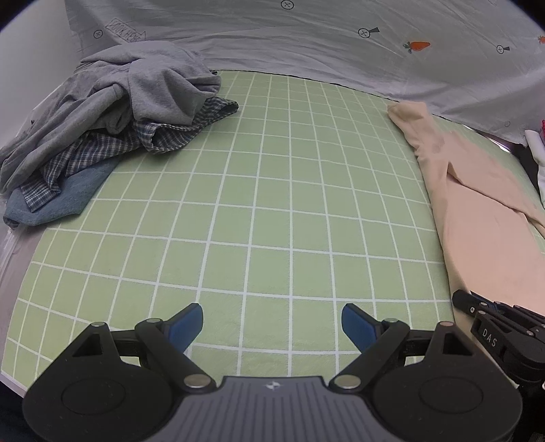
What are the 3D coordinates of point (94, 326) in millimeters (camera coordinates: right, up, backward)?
(-70, -31, -79)

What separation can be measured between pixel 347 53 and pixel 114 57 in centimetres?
50.1

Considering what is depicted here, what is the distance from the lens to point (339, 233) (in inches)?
9.73

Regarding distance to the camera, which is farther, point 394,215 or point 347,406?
point 394,215

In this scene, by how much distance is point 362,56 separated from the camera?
45.5cm

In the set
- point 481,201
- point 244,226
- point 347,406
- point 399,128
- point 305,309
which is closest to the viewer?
point 347,406

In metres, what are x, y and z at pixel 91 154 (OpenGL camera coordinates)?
(-0.223, 0.114, -0.240)

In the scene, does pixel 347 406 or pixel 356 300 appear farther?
pixel 356 300

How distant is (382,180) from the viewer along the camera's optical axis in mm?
304

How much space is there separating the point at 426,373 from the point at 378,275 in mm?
179

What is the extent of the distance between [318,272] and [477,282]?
0.212 m

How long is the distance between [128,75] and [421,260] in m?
0.403

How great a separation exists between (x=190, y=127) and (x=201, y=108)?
5.5 centimetres

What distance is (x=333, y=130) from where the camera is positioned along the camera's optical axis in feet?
1.178

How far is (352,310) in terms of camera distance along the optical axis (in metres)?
0.124

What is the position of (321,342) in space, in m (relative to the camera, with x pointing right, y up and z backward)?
(0.039, -0.075, -0.188)

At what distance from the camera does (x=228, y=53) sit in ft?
1.547

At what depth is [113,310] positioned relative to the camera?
7.09 inches

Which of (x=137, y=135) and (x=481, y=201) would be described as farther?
(x=481, y=201)

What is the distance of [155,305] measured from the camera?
0.618 feet

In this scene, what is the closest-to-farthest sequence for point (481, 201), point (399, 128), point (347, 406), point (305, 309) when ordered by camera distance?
point (347, 406) → point (305, 309) → point (481, 201) → point (399, 128)

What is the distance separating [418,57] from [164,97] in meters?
0.598

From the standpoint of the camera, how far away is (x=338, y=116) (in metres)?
0.391
